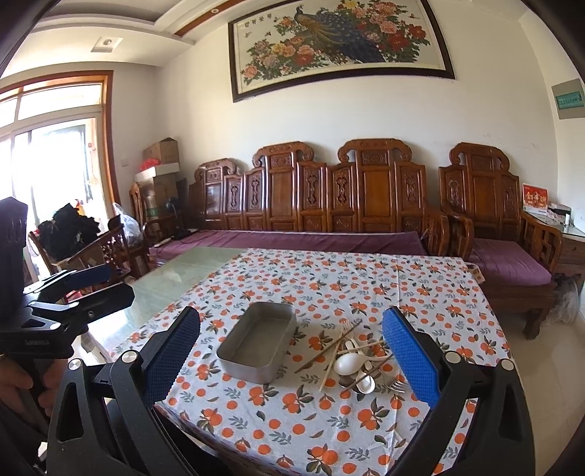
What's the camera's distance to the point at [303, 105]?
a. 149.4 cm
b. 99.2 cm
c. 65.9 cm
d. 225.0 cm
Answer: a
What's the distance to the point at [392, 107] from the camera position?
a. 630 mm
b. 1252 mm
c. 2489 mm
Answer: b
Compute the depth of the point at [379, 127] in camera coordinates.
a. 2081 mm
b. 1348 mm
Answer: b
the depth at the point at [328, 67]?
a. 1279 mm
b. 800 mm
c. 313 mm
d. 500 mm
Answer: a
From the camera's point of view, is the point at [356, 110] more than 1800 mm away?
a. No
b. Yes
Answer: a
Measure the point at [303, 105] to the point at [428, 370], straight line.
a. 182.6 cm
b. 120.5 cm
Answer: a
